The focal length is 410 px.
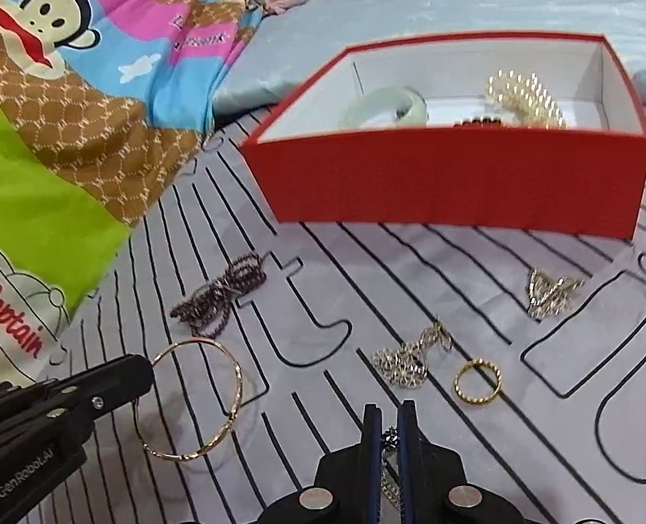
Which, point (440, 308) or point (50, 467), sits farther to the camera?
point (440, 308)

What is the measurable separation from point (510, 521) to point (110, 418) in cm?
24.1

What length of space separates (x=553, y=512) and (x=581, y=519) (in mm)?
11

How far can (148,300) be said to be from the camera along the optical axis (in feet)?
0.929

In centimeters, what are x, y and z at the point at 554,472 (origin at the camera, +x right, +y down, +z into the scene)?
(8.5, 7.8, 12.1)

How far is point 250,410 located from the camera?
19.3 centimetres

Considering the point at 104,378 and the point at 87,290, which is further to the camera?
the point at 87,290

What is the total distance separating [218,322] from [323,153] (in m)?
0.115

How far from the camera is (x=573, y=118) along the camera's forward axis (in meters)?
0.269

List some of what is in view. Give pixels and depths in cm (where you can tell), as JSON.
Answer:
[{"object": "red box", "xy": [455, 188], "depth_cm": 20.7}, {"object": "silver chain", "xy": [387, 480]}]

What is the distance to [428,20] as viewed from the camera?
43.9cm

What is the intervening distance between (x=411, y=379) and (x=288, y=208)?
0.484ft

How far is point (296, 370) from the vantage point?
199mm

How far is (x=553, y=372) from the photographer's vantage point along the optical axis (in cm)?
14.8

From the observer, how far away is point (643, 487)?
0.332ft

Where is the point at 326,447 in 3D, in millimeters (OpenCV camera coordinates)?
(0, 79, 165)

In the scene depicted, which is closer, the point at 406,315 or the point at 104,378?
the point at 104,378

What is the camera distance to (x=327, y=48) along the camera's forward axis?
45.1 centimetres
